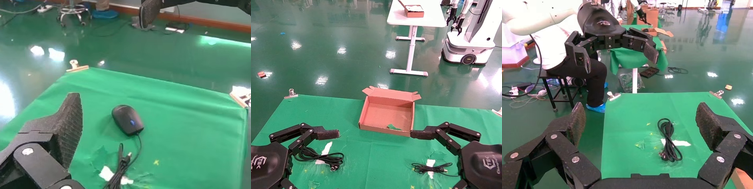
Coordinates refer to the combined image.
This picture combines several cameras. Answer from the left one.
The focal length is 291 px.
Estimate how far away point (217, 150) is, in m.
0.69
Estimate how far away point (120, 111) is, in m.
0.74
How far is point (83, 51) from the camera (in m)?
2.96
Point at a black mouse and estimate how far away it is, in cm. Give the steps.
Location: (127, 119)
Endpoints: (118, 126), (137, 112)
Span in the image = sqrt((137 - 118)^2 + (126 - 112)^2) = 24 px
Actual span ≈ 5.9 cm
Distance = focal length * actual span / span in the image = 291 * 5.9 / 24 = 71.5 cm
